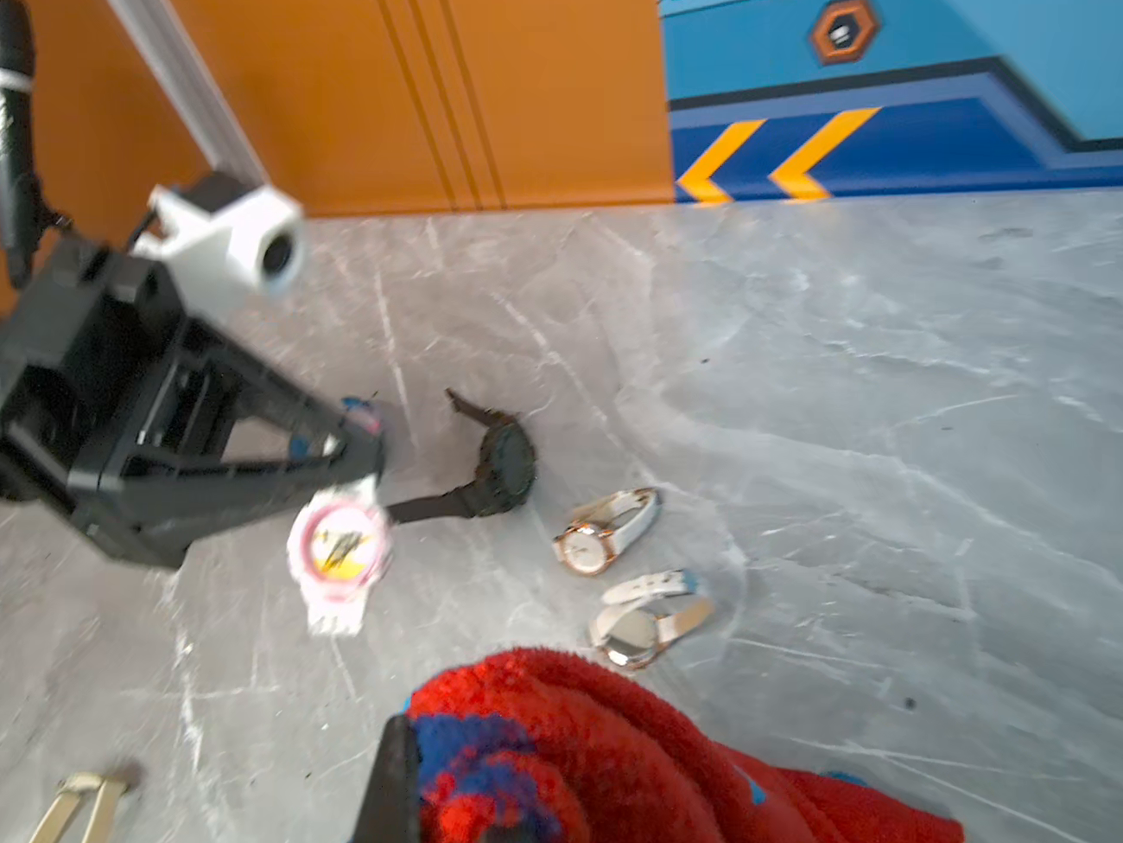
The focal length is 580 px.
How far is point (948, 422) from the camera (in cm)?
33.3
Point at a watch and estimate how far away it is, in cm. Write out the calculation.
Pixel: (605, 524)
Edges: (565, 564), (643, 487)
Size in pixels = sqrt((643 - 565)^2 + (564 - 487)^2) = 110 px
Actual size ≈ 6.7 cm
Distance from the camera = focal length * actual size / size in pixels = 580 * 6.7 / 110 = 35.3 cm
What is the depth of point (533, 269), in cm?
56.8
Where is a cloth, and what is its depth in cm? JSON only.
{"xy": [593, 780], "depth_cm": 8.4}
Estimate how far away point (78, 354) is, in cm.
16.3
